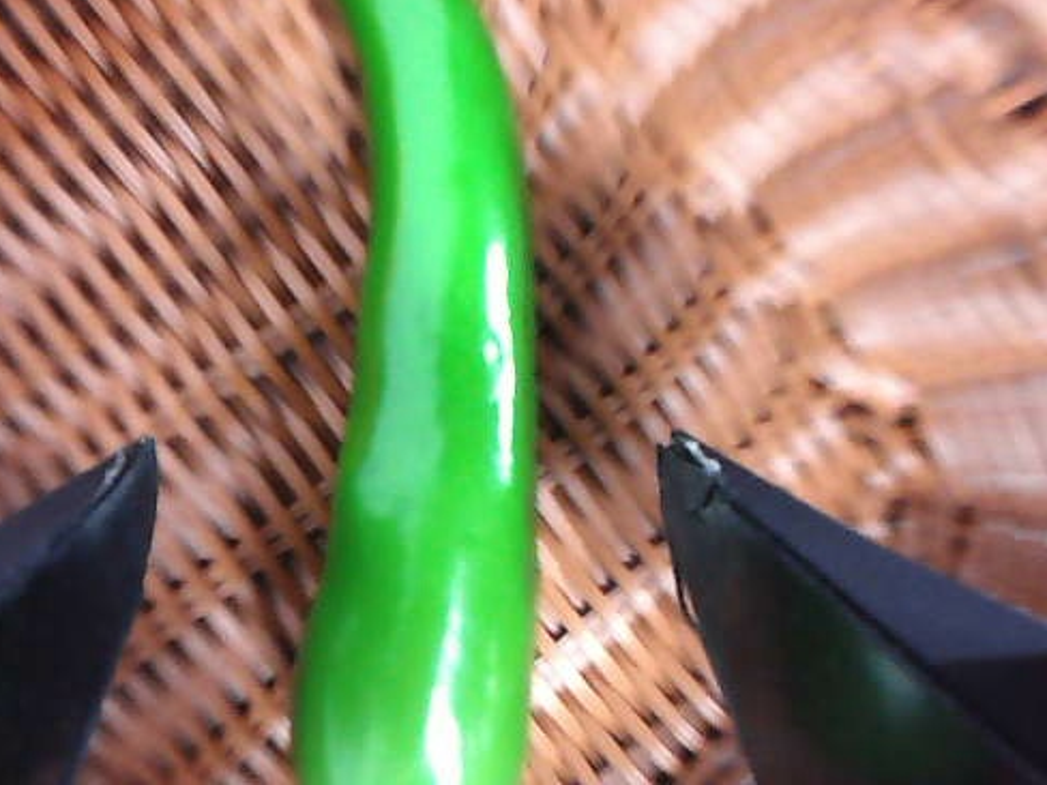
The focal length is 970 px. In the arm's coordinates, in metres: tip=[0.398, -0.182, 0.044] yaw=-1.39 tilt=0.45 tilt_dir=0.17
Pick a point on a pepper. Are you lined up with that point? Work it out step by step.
Pepper: pixel (430, 337)
Spot straight below the gripper: (412, 468)
Error right in the image ≈ 0.002 m
Error up in the image ≈ 0.018 m
Image right, in the arm's axes = (cos(yaw), sin(yaw)) = (cos(-1.39), sin(-1.39)) = (0.180, -0.984)
Image up, in the arm's axes = (-sin(yaw), cos(yaw)) = (0.984, 0.180)
Move = error right × image right + error up × image up = 0.002 × (0.180, -0.984) + 0.018 × (0.984, 0.180) = (0.018, 0.001) m
New position = tip + move = (0.398, -0.182) + (0.018, 0.001) = (0.416, -0.181) m
Distance to move = √(0.018² + 0.001²) = 0.018 m
Lined up (within 0.02 m)? 0.018 < 0.02, so yes
